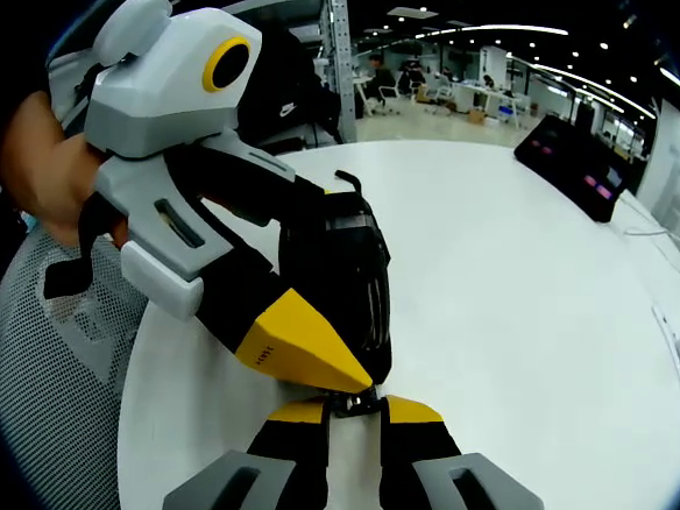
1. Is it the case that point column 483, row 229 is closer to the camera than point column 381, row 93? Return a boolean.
True
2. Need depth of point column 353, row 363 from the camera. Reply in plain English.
From the viewpoint of this photo, point column 353, row 363 is 90 millimetres away.
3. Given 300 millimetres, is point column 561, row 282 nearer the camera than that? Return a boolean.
True
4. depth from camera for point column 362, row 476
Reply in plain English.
Point column 362, row 476 lies at roughly 93 millimetres from the camera.
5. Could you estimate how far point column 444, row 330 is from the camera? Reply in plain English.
The z-distance from the camera to point column 444, row 330 is 154 millimetres.
